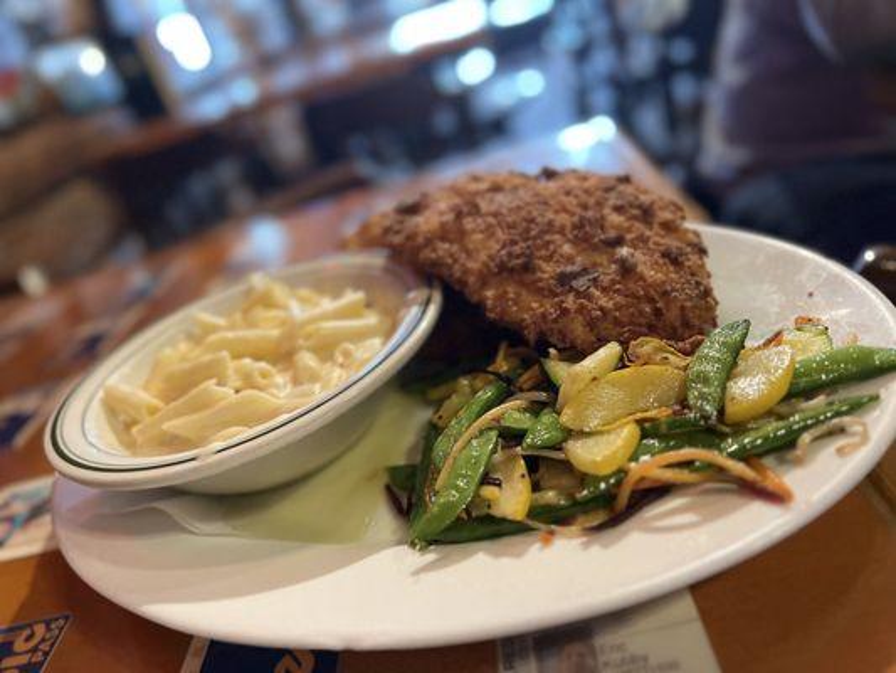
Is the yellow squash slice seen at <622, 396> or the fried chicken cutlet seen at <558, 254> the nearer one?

yellow squash slice

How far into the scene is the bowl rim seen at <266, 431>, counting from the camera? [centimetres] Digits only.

31.7

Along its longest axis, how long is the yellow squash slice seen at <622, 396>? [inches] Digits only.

1.7

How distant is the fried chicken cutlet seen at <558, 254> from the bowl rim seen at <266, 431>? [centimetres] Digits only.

13.0

